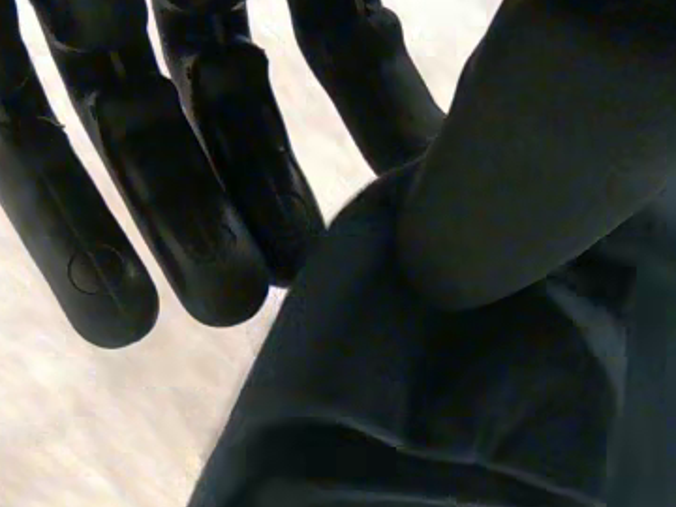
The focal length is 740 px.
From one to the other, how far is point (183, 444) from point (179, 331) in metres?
0.115

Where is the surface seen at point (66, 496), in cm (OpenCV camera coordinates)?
(-25.8, 23.1, 67.1)

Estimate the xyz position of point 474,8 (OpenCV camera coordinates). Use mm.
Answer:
(171, -308, 979)

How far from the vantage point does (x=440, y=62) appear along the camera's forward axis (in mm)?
942

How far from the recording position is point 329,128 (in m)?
0.862

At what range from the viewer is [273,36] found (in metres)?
0.857

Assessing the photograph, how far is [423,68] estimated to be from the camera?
93.0cm

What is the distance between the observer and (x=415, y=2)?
37.18 inches

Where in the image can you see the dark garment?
(607, 496)

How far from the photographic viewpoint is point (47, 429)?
67.6 centimetres

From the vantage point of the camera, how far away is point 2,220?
2.295ft

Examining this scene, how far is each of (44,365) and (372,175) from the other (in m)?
0.418

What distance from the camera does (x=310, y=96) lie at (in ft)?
2.824
